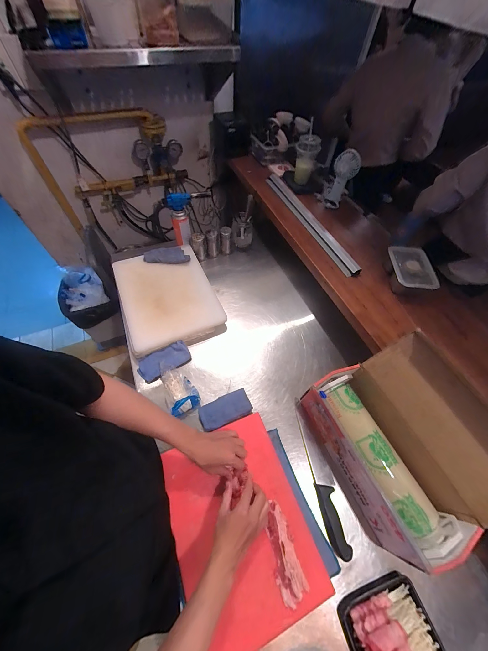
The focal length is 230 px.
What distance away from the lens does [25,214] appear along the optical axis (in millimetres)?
1087

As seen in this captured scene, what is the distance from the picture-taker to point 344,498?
558 mm

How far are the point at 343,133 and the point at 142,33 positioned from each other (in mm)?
1089

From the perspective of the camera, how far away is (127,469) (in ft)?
1.339

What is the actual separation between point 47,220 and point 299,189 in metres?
1.193

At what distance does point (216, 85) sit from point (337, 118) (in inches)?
29.70

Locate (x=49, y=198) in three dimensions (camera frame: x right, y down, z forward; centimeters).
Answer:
(-88.8, -58.0, 105.8)

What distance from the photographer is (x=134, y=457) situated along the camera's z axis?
1.448 ft

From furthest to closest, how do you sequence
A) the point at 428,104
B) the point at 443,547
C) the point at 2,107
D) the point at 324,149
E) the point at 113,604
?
the point at 324,149, the point at 428,104, the point at 2,107, the point at 443,547, the point at 113,604

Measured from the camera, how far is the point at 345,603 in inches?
18.54

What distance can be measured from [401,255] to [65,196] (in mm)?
1400

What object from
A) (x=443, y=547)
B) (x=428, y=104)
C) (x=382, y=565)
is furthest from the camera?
(x=428, y=104)

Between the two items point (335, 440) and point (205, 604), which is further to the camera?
point (335, 440)

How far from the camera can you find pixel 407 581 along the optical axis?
19.06 inches

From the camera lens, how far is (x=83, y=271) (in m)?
1.337

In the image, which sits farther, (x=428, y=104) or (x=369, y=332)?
(x=428, y=104)

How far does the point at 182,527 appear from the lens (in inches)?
19.82

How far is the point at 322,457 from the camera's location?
60.1cm

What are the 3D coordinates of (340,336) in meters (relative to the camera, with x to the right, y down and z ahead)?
(0.610, 0.070, 1.470)

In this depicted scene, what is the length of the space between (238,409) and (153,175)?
46.75 inches

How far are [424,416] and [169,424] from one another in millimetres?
540

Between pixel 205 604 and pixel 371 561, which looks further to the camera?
pixel 371 561

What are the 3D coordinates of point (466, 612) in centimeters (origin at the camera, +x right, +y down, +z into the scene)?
(44.4, 57.2, 46.3)
